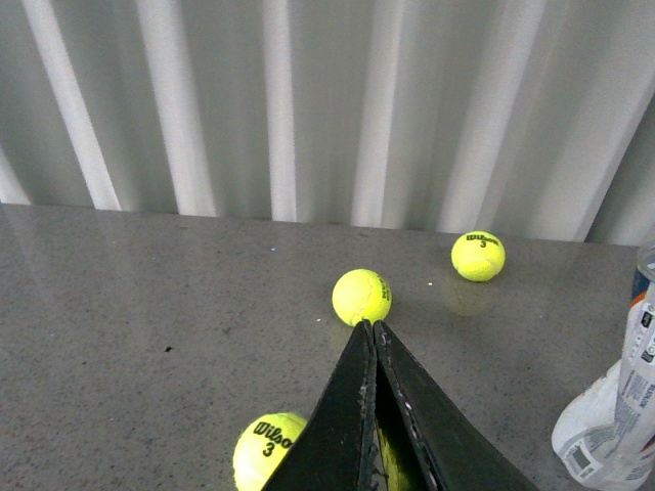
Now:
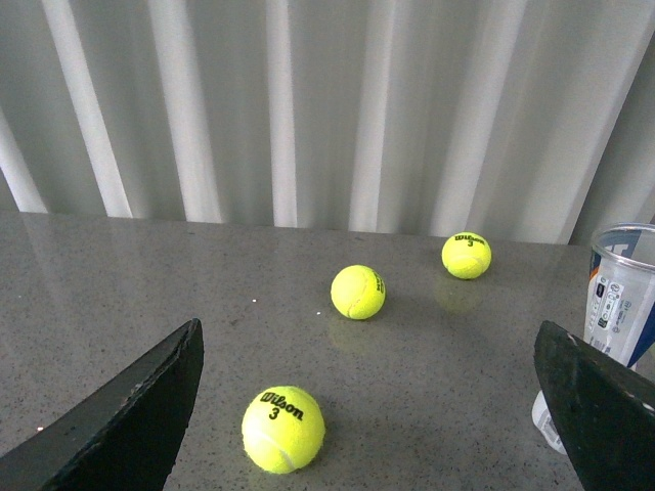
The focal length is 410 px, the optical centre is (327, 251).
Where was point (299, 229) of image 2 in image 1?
[298, 224]
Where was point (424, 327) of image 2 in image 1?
[432, 336]
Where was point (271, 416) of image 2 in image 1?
[265, 453]
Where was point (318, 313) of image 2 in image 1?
[318, 320]
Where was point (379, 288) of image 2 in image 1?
[384, 296]
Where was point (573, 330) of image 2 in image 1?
[592, 340]
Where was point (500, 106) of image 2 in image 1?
[519, 94]
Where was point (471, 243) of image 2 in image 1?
[484, 244]
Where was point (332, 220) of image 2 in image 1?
[333, 214]
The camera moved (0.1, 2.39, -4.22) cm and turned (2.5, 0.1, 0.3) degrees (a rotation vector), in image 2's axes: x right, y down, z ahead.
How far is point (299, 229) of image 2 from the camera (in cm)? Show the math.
Same point in image 1: (298, 224)
Lens distortion: small
With the camera's turn undone = (298, 224) rotated by (-2.5, -0.1, -0.3) degrees = (297, 242)
Parallax in y = 242 - 229 = 13 px
Pixels from centre = 242 - 251 = -9 px
Depth = (focal length · move down - pixels from centre · move ahead) / parallax = (410 · 2.39 - (-9) · (-4.22)) / 13 = (979.9 - 37.98) / 13 = 941.92 / 13 = 72.5 cm
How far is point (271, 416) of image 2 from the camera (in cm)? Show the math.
Same point in image 1: (265, 453)
Lens distortion: small
With the camera's turn undone = (265, 453) rotated by (-2.5, -0.1, -0.3) degrees = (264, 476)
Parallax in y = 476 - 416 = 60 px
Pixels from centre = 476 - 251 = 225 px
Depth = (focal length · move down - pixels from centre · move ahead) / parallax = (410 · 2.39 - 225 · (-4.22)) / 60 = (979.9 - (-949.5)) / 60 = 1929.4 / 60 = 32.2 cm
